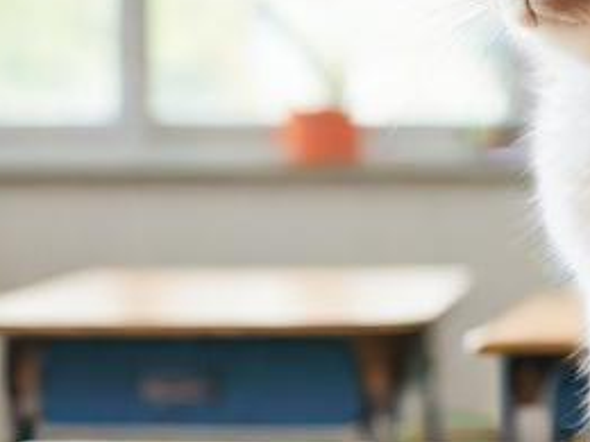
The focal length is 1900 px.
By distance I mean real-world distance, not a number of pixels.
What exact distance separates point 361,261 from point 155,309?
153 cm

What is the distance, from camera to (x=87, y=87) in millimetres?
4907

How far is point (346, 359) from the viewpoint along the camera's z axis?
3068mm

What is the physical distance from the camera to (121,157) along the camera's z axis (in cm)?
480

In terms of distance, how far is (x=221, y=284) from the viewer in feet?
12.1

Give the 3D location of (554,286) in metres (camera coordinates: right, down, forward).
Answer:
(0.64, 0.16, 4.68)

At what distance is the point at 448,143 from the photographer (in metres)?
4.75

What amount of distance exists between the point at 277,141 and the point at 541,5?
372 centimetres

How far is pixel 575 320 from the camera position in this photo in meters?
3.04

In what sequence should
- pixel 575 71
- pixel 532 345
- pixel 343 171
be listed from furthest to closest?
pixel 343 171
pixel 532 345
pixel 575 71

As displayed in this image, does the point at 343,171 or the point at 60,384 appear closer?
the point at 60,384

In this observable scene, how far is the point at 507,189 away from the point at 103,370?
1749 mm

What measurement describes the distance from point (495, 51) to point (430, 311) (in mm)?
1686

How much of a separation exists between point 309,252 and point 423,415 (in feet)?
4.10

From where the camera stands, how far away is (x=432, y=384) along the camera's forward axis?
337 centimetres

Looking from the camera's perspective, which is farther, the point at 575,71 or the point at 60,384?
the point at 60,384

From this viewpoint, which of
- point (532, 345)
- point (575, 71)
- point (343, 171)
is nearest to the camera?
point (575, 71)

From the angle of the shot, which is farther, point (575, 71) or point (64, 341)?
point (64, 341)

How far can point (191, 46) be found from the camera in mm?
4861

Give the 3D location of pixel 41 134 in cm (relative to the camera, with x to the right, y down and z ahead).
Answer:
(-64, -22, 487)

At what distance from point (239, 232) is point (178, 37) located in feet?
1.75

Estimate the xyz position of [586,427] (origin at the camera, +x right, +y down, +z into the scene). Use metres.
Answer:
(0.22, 0.15, 1.41)

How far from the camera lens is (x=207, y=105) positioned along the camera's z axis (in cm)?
488
